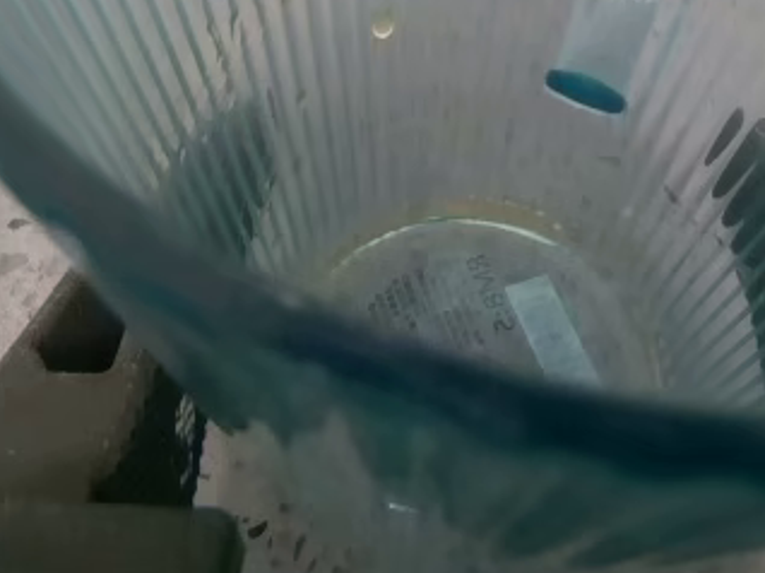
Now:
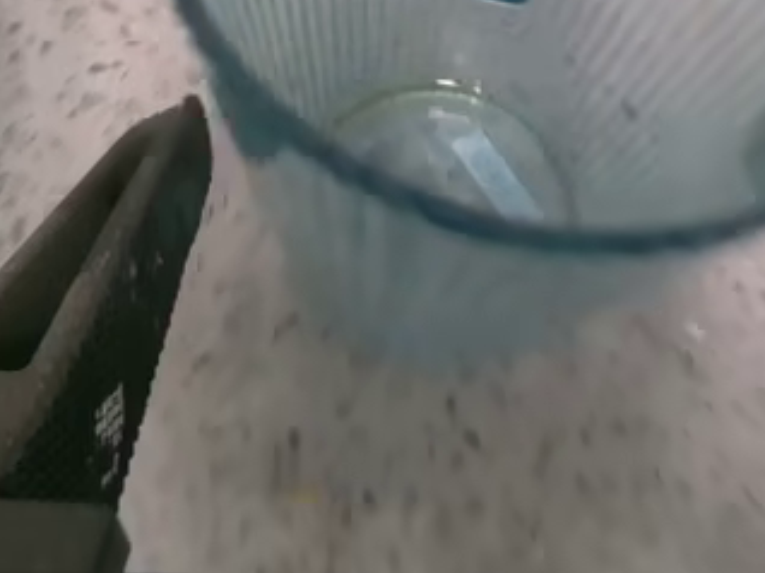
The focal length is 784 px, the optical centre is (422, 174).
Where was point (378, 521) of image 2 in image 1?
out of view
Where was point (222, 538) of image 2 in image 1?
out of view
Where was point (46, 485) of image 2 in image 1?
on the gripper
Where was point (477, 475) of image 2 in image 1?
out of view
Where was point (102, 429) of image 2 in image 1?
on the gripper
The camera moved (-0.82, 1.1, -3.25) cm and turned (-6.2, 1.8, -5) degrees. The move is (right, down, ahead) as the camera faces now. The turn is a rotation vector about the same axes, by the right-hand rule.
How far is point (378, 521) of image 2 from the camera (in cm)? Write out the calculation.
Same point in image 1: out of view, so can't triangulate
Estimated depth ≈ 15.2 cm
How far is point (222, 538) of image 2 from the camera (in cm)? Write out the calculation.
Same point in image 1: out of view, so can't triangulate
Estimated depth ≈ 14.8 cm
